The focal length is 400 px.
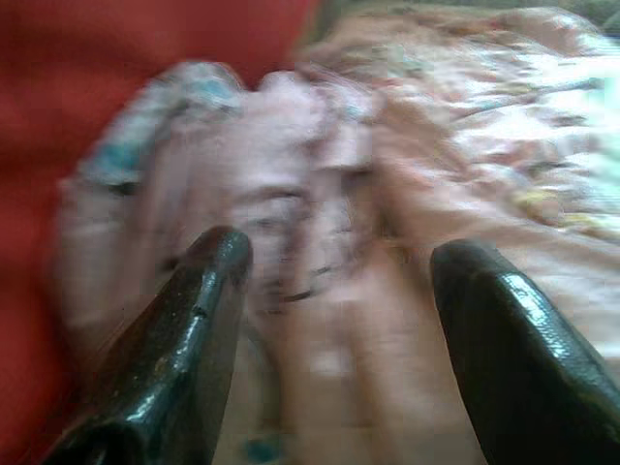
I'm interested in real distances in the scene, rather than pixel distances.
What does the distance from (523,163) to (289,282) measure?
25.6 centimetres

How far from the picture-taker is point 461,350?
84mm

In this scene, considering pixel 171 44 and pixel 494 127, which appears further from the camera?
pixel 494 127

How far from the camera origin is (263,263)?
0.973ft

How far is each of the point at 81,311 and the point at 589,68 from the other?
0.99 meters

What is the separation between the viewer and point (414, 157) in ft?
1.15

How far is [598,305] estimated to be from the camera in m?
0.26

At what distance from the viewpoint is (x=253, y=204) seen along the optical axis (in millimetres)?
304

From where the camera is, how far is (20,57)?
6.82 inches

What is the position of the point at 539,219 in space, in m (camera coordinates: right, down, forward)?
(0.184, -0.011, 0.311)

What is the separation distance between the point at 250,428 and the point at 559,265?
253mm

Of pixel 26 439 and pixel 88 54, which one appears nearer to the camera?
pixel 88 54

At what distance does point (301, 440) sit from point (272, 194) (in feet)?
0.61

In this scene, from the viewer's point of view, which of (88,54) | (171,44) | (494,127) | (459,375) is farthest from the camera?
(494,127)

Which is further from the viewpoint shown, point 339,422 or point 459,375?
point 339,422

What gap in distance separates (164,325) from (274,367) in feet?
0.78

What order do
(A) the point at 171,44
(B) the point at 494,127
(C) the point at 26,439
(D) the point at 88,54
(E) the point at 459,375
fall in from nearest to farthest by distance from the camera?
1. (E) the point at 459,375
2. (D) the point at 88,54
3. (C) the point at 26,439
4. (A) the point at 171,44
5. (B) the point at 494,127

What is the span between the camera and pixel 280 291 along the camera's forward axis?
0.29m

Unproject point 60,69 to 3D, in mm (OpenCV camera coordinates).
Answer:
(-129, -85, 201)

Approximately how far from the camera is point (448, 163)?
347 mm

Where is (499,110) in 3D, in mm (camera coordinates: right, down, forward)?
(273, -176, 560)

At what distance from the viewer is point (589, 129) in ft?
1.57

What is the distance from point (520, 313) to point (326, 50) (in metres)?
0.87
